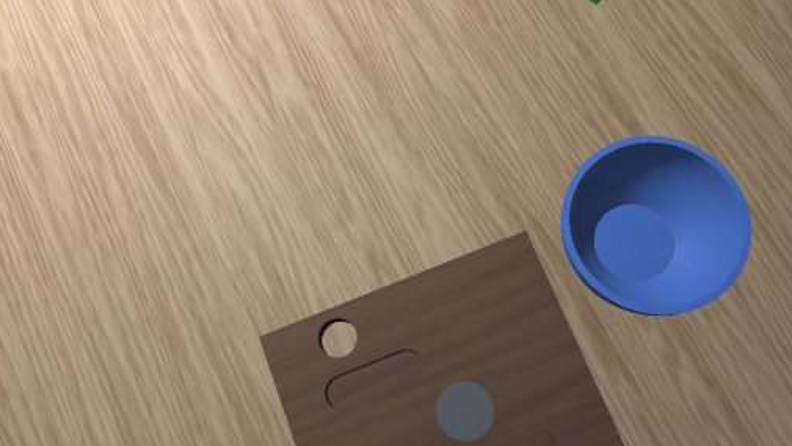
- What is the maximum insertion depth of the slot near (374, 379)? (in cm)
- ~1.3 cm.
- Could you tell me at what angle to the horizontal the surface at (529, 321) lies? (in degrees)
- ~0°.
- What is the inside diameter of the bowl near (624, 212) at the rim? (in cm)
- ~10.6 cm.
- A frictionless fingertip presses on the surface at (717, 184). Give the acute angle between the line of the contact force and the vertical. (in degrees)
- ~81°.
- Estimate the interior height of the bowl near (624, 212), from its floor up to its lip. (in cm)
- ~5.3 cm.
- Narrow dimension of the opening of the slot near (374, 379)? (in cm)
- ~2.3 cm.
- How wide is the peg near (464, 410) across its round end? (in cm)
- ~3.4 cm.
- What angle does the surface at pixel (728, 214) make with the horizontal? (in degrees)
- ~78°.
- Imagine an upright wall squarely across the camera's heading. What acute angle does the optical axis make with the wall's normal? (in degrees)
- ~75°.
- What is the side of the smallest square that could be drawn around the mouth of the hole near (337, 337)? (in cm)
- ~2.6 cm.
